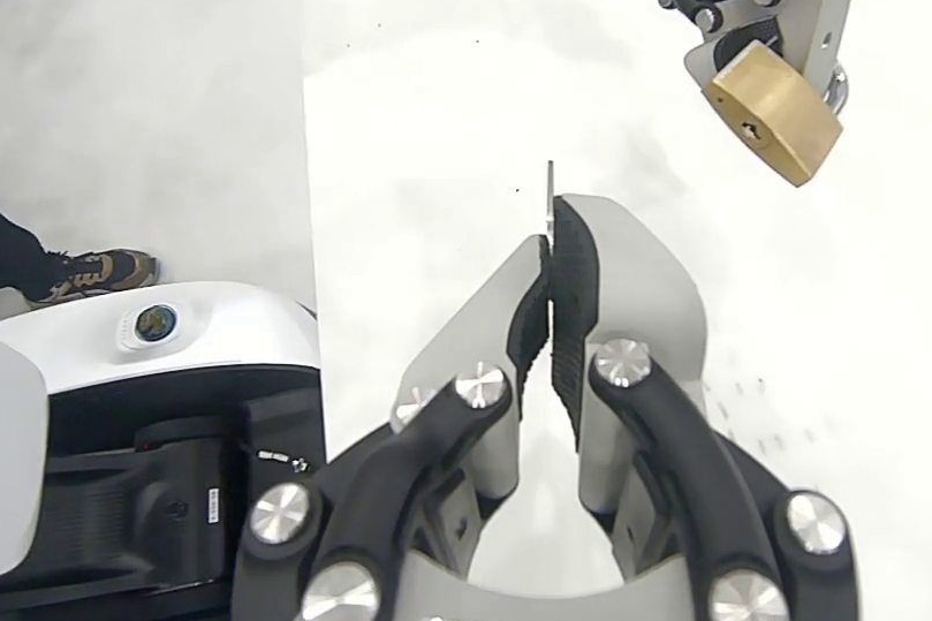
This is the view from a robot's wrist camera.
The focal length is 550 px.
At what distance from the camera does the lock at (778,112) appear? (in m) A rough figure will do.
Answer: around 0.18 m
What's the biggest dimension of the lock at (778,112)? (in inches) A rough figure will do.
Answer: around 2 in
